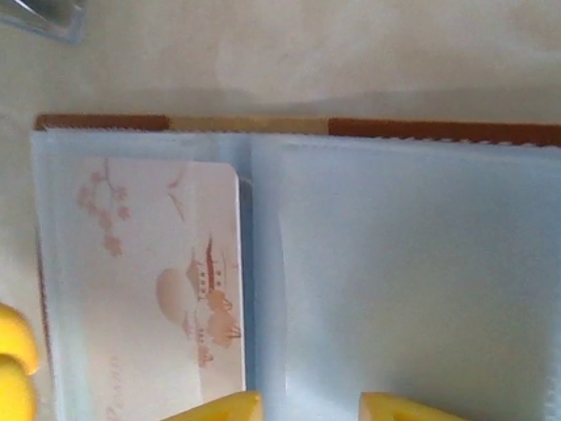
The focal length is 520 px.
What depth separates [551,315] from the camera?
7.3 cm

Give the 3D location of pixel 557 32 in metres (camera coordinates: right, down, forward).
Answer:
(0.041, -0.026, 0.074)

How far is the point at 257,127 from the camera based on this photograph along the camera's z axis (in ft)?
0.36

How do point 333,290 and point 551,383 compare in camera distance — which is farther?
point 333,290

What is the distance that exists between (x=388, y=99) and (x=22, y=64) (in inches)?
4.75

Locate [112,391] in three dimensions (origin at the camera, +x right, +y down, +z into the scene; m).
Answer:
(-0.044, 0.048, 0.137)

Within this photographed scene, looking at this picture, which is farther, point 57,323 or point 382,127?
point 57,323

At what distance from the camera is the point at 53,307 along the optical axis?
15.0 cm

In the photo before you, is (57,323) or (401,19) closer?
(401,19)

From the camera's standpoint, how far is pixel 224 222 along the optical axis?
4.01 inches

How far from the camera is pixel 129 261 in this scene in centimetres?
12.3

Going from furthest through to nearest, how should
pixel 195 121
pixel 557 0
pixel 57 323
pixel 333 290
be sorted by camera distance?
pixel 57 323
pixel 195 121
pixel 333 290
pixel 557 0

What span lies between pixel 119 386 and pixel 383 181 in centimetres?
9.1

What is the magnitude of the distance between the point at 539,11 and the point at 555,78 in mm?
10

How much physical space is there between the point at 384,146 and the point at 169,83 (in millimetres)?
61

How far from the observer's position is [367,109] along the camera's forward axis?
3.72 inches

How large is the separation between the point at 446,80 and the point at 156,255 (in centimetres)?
7.1

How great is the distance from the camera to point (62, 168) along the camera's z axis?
0.14 metres

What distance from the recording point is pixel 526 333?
2.99 inches

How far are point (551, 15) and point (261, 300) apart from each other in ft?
0.23

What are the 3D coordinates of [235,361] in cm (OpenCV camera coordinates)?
(-0.9, 3.1, 10.7)

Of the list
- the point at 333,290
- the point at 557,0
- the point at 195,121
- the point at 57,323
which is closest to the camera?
the point at 557,0

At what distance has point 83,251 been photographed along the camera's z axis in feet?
0.44
